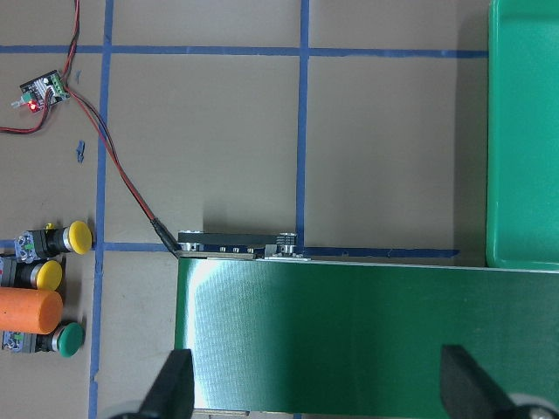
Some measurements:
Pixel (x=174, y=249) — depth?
~18.8 inches
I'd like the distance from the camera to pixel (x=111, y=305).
~19.1 inches
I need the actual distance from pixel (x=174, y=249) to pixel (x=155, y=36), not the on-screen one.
~10.3 inches
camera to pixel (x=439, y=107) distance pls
~19.1 inches
